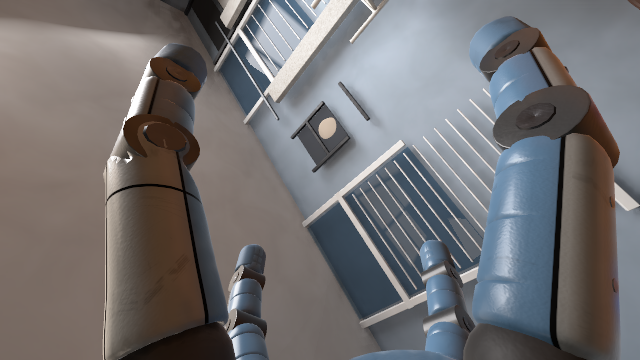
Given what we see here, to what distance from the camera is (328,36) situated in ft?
6.742

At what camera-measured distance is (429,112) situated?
177.0cm

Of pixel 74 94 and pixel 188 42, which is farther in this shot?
pixel 188 42

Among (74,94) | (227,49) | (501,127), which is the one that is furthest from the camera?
(227,49)

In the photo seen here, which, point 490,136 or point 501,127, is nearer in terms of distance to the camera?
point 501,127

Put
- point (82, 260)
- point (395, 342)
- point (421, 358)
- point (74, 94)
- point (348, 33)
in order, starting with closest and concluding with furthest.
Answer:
point (421, 358) < point (82, 260) < point (74, 94) < point (395, 342) < point (348, 33)

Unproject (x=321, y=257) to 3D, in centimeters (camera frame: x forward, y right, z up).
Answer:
(223.6, 1.3, -68.4)

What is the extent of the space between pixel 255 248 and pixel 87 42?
273.6 cm

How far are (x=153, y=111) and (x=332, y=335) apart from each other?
206.8cm

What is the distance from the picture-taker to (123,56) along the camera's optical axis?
212.8cm

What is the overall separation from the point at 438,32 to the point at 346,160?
110.4cm

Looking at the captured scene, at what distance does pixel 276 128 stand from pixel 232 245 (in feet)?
4.315

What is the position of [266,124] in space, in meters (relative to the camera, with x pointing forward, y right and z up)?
(2.664, -0.562, 0.584)

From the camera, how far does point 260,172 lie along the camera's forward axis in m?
2.402

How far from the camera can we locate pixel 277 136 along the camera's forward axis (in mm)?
2582

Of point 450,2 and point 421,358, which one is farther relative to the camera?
point 450,2

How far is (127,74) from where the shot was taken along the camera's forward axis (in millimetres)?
2031

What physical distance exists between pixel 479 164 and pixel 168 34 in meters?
3.337

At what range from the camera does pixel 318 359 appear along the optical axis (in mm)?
1613

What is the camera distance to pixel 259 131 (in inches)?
107.33

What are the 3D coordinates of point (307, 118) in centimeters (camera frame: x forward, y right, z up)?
(227.0, -11.2, 55.1)

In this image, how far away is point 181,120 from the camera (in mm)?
73

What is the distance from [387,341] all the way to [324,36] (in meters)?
2.481
